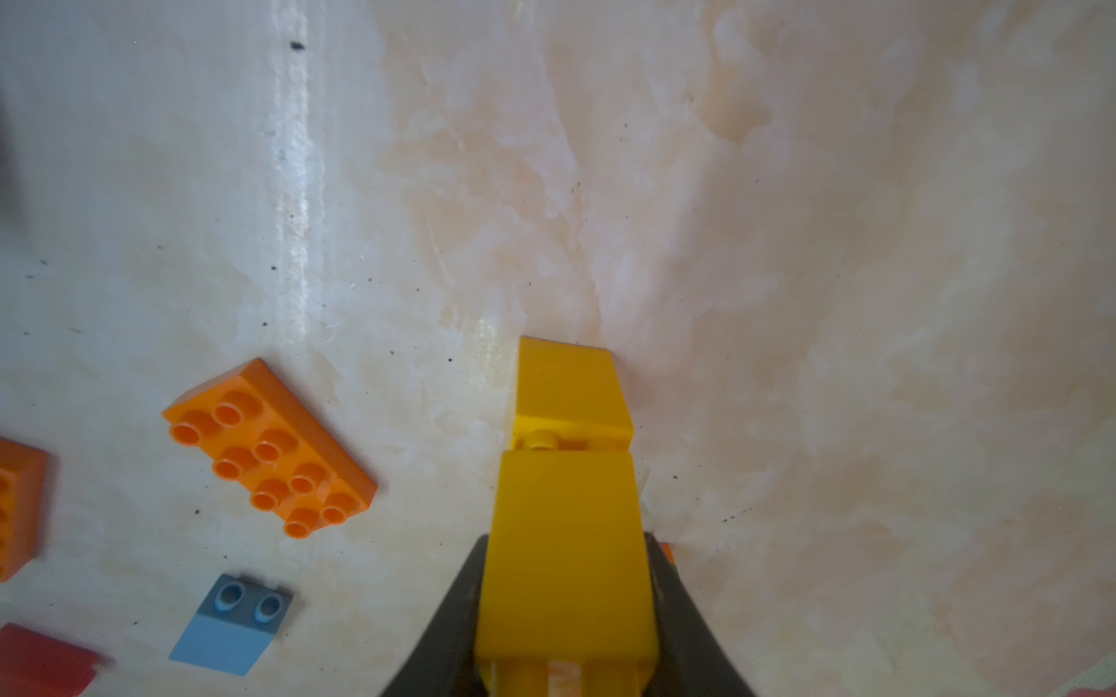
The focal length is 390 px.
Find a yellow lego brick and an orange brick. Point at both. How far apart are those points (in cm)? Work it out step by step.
Yellow lego brick: at (567, 606), depth: about 6.7 cm
Orange brick: at (242, 417), depth: about 12.1 cm
Offset across the image: about 10.2 cm
Depth offset = 12.1 - 6.7 = 5.4 cm
Total distance = sqrt(offset across the image^2 + depth offset^2) = sqrt(10.2^2 + 5.4^2) = 11.5 cm
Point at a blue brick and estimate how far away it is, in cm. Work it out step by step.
Pixel: (230, 632)
Opposite edges: (199, 608), (265, 648)
Apparent size = sqrt((265 - 199)^2 + (648 - 608)^2) = 77 px
Real size: about 3.3 cm
Depth = focal length * real size / apparent size = 390 * 3.3 / 77 = 16.7 cm
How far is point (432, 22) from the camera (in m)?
0.091
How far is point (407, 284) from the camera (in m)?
0.120
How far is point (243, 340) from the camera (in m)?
0.124
